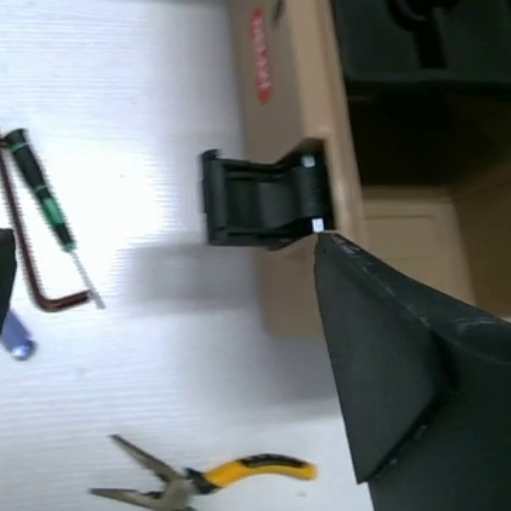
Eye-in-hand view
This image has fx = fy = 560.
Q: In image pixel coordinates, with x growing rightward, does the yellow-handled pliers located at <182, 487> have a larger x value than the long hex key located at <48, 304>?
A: yes
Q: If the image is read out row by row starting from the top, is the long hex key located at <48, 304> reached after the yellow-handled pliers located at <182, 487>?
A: no
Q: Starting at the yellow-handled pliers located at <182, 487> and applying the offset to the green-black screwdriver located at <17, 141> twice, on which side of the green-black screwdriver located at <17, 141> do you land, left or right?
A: left
